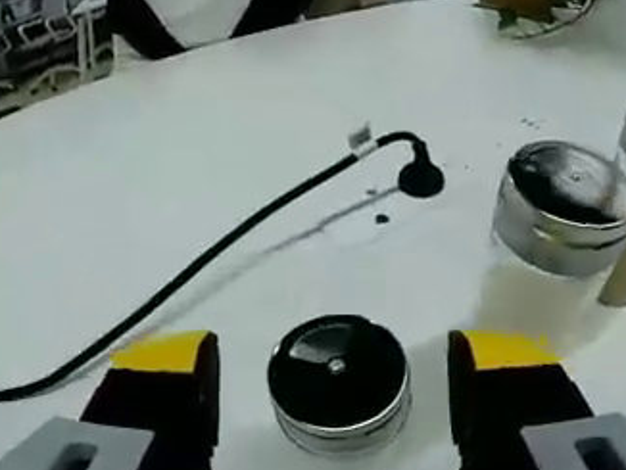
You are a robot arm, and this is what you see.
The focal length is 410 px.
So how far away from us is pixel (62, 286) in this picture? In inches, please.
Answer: 10.7 inches
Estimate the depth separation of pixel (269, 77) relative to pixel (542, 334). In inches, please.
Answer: 15.7 inches
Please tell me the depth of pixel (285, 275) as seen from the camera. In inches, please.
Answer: 10.6 inches
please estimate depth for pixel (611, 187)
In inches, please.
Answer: 4.5 inches
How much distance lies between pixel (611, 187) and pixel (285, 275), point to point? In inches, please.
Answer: 7.9 inches
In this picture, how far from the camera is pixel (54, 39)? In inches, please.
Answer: 114.9 inches
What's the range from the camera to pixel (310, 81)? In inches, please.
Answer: 20.4 inches
